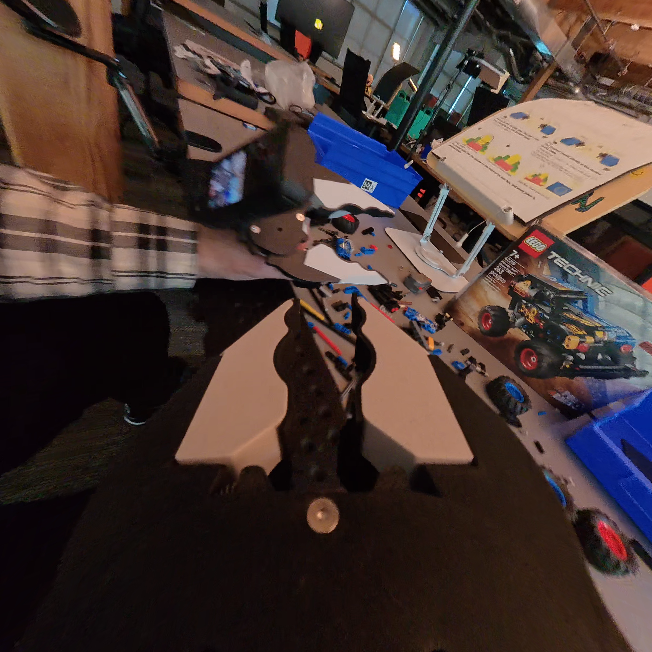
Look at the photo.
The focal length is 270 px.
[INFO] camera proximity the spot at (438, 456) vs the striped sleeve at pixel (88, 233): The spot at (438, 456)
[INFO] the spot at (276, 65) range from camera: 35 inches
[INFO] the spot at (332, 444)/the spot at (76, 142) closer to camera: The spot at (332, 444)
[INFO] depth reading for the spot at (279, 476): 8 inches
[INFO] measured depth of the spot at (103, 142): 24 inches
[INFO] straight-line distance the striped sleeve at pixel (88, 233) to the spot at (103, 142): 24 inches
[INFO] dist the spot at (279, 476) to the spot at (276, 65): 47 inches
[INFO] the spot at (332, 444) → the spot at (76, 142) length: 33 inches
